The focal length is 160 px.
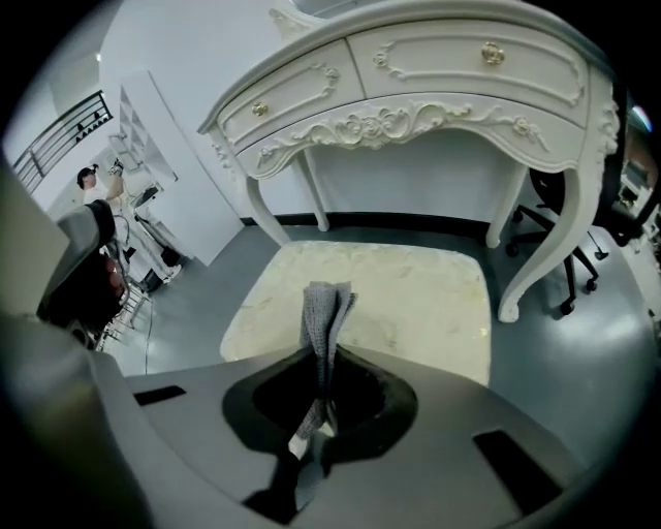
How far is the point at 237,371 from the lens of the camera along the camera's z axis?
63 millimetres

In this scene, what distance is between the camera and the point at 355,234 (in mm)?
932

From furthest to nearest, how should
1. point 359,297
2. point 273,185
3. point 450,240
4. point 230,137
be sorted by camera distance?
point 273,185
point 450,240
point 230,137
point 359,297

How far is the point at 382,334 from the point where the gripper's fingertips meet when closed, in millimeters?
77

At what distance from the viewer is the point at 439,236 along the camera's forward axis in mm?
722

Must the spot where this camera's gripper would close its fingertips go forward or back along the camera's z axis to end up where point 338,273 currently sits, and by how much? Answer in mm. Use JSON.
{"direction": "forward", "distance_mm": 108}

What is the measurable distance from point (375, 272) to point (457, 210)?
0.760 meters

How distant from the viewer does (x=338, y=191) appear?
0.836 metres

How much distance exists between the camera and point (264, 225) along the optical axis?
1.974 feet

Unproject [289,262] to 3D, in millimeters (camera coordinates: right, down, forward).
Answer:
(-65, -7, 260)

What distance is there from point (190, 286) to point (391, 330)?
5.888 ft

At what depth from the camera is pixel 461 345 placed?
0.368ft

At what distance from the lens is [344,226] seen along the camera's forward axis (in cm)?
100.9

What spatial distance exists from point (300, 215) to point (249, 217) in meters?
0.674

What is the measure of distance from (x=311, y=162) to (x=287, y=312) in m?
0.834

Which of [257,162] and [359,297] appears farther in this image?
[257,162]

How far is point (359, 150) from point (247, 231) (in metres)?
1.285

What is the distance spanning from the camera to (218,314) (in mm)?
924

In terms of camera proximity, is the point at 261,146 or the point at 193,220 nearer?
the point at 261,146

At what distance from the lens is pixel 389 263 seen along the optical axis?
0.197 meters

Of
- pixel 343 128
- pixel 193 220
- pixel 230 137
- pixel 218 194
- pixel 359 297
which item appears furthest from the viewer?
pixel 218 194

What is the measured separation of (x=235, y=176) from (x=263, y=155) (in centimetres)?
20.3

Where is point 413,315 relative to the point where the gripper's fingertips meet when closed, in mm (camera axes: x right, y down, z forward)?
(97, -2, 41)

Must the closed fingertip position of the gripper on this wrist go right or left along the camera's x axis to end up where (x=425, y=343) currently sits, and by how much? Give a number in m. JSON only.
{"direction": "right", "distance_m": 0.101}

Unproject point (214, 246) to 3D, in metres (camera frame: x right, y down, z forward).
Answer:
(-1.111, -0.202, 1.324)

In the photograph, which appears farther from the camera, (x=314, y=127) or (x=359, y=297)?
(x=314, y=127)

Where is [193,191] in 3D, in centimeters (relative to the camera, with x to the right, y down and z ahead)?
(-118.9, -66.9, 104.8)
